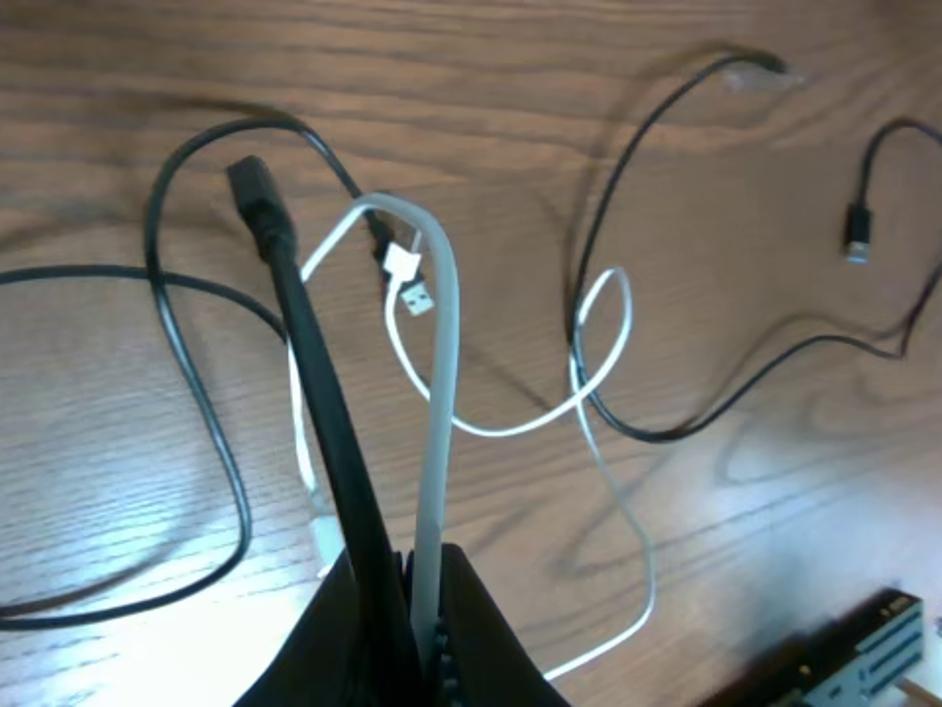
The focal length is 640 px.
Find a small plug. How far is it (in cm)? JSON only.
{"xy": [858, 222], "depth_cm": 47.2}
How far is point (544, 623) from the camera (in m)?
0.371
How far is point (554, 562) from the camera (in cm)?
37.1
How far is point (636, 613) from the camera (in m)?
0.407
